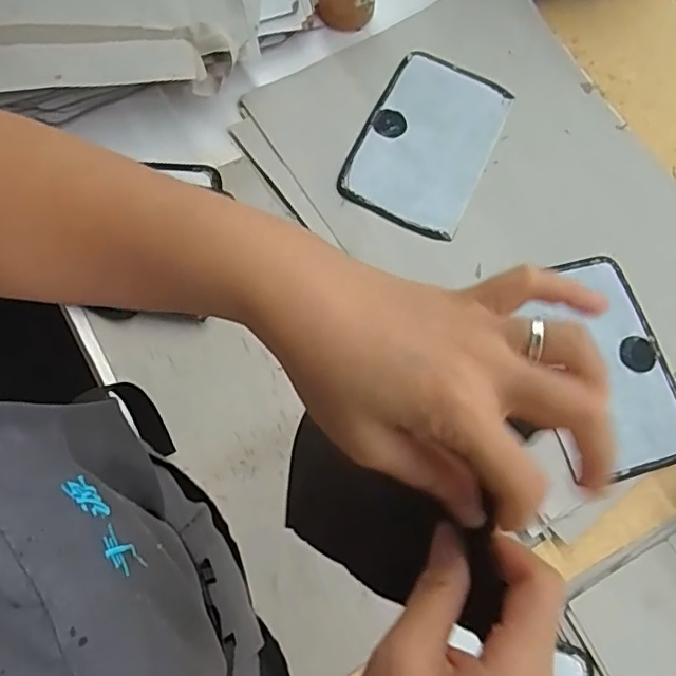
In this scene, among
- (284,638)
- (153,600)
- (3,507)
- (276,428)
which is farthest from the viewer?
(276,428)

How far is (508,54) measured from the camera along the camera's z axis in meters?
0.694

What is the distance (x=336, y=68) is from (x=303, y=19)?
2.71 inches

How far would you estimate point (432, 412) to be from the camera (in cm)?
20.3

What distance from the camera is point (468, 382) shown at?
0.202m

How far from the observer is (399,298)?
0.720ft

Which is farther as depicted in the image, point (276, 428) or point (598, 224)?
point (598, 224)

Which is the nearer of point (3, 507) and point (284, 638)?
point (3, 507)

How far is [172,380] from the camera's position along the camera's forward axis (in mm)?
565

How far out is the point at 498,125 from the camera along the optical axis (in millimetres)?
671

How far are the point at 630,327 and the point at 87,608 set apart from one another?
577mm

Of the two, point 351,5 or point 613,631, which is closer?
point 613,631

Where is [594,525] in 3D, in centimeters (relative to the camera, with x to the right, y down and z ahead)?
(23.5, 17.2, 54.4)

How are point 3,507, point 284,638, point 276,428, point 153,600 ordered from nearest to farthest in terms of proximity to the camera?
point 3,507 < point 153,600 < point 284,638 < point 276,428

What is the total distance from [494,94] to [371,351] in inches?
22.82

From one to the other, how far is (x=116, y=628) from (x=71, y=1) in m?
0.688

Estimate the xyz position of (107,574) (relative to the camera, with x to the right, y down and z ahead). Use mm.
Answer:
(-75, 77, 193)

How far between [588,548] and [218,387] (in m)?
0.372

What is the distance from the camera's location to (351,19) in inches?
27.02

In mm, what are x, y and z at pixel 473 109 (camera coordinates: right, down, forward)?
(155, -260, 674)

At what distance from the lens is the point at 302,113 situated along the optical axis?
0.655m

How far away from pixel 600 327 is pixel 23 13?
698 millimetres

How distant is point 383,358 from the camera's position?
0.673ft
